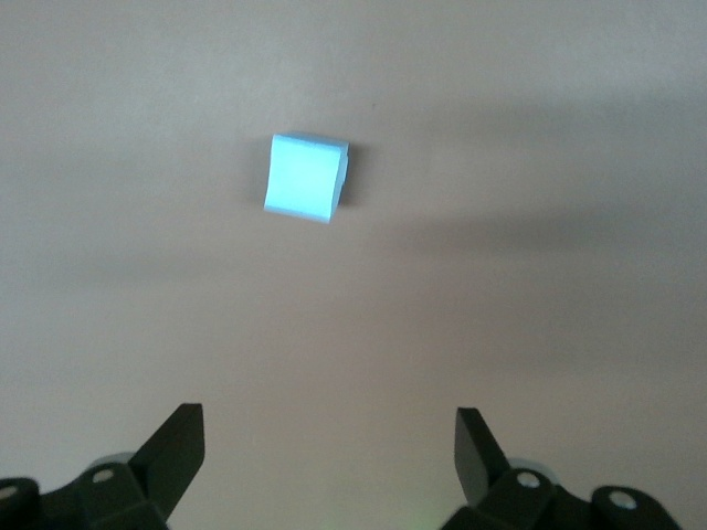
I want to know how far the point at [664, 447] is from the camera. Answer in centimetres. ~49.3 centimetres
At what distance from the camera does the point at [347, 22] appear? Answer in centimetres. ~36.6 centimetres
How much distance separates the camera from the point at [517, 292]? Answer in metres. ~0.440 metres
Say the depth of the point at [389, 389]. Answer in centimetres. ~49.4 centimetres
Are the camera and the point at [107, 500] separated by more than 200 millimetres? no
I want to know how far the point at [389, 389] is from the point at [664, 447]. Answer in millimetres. ~327 millimetres
